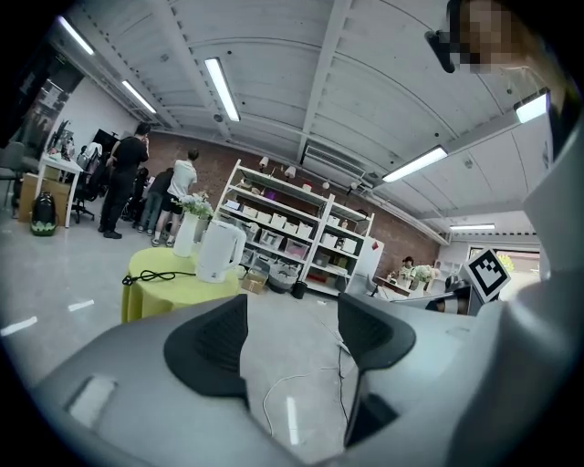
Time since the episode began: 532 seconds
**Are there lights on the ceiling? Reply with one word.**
Yes

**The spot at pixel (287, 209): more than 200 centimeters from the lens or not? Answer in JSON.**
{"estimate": true}

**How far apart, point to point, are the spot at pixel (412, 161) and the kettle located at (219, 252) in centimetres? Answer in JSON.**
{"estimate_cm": 235}

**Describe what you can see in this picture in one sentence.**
Past a gripper's dark jaws is a large room with a small covered table holding a white kettle and a vase of flowers, white shelves full of items against a brick wall, and several people in the background.

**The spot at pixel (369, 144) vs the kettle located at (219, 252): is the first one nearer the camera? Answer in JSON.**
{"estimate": false}

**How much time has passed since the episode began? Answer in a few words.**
532 seconds

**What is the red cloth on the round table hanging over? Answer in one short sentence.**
The cloth hangs over the round table, but it is yellow-green, not red.

